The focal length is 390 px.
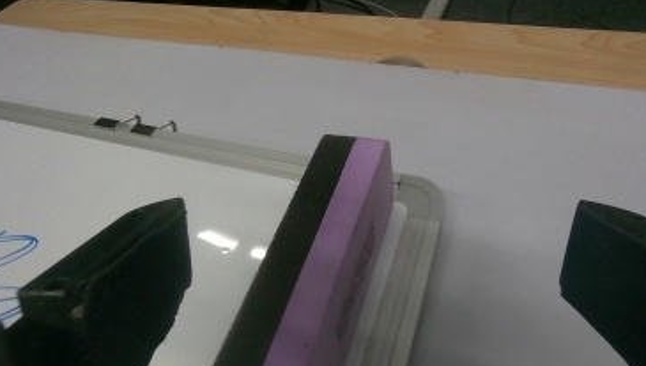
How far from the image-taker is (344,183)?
0.483 ft

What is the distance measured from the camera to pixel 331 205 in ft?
0.465

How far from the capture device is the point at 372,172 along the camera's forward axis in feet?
0.487

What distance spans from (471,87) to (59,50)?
38.7 centimetres

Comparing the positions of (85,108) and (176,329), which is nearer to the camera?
(176,329)

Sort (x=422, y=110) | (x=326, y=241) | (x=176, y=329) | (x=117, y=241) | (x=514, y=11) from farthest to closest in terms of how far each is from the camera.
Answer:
(x=514, y=11) > (x=422, y=110) > (x=176, y=329) > (x=326, y=241) > (x=117, y=241)

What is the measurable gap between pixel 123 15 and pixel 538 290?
49.5 centimetres

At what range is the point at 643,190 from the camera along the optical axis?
18.8 centimetres

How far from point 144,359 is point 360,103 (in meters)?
0.221

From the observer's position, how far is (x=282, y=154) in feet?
0.755

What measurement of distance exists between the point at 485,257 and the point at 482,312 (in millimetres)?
27

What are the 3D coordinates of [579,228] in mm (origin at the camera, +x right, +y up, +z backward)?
(57, -10, -82)

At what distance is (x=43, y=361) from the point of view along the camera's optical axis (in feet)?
0.185

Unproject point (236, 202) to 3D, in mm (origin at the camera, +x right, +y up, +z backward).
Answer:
(-48, -11, -215)

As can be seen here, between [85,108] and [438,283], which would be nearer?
[438,283]

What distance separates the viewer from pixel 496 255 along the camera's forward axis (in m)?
0.180

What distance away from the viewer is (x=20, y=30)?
0.429 metres

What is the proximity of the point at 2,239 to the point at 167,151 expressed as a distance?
104 mm

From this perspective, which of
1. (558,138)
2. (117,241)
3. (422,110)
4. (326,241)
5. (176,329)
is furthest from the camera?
(422,110)

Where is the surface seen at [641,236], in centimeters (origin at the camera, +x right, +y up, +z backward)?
(6.0, -1.0, -6.9)

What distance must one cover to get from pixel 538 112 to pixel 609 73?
0.289 ft

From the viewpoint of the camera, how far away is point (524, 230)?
186 mm

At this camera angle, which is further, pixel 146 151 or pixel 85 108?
pixel 85 108
